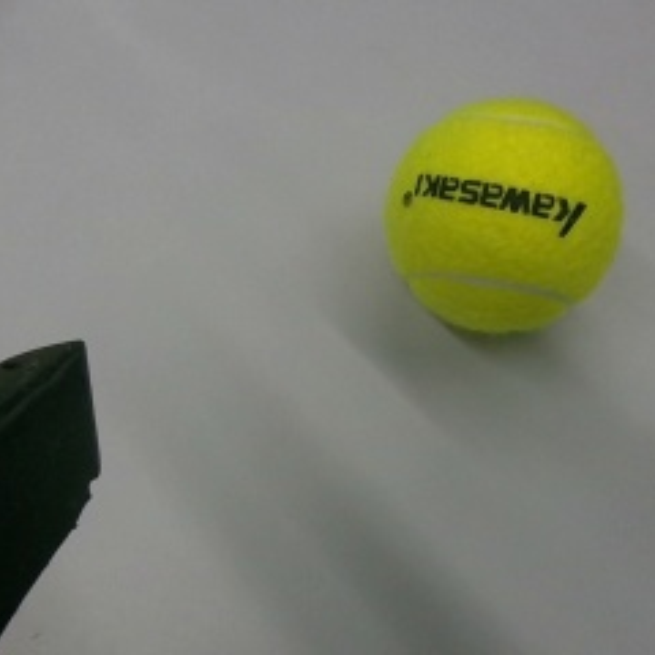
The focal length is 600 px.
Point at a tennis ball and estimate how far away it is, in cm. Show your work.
Position in the image: (503, 206)
Endpoints: (386, 215), (620, 215)
Size in pixels = 620 - 386 = 234 px
Actual size ~ 6.1 cm
Distance = focal length * actual size / size in pixels = 600 * 6.1 / 234 = 15.6 cm
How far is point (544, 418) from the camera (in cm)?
18.3
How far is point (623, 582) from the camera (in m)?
0.163
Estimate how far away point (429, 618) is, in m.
0.159
